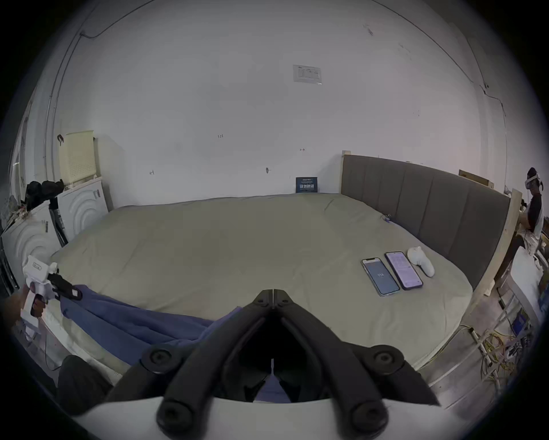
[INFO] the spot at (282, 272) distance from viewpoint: 0.43 meters
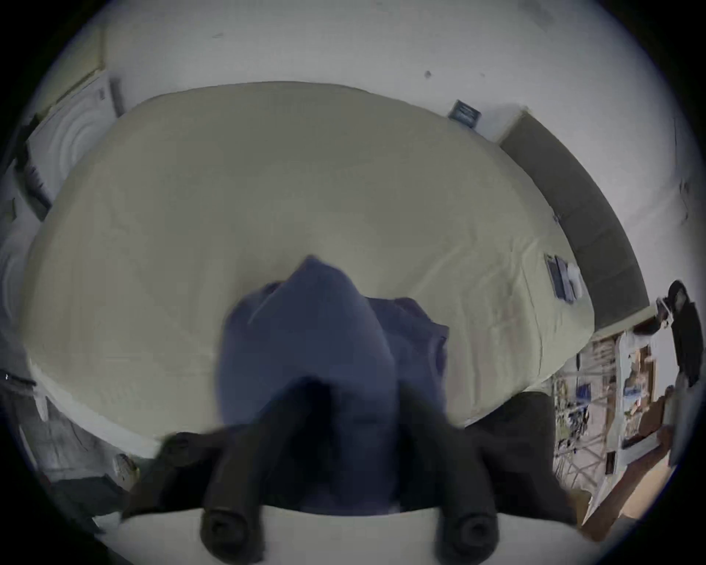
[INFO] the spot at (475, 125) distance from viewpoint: 0.83 meters
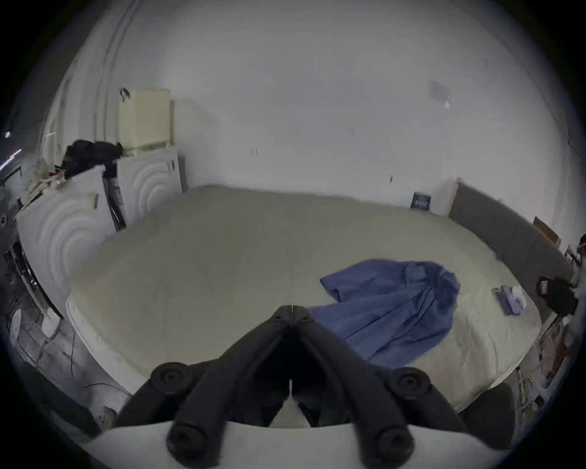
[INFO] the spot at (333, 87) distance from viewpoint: 0.81 meters
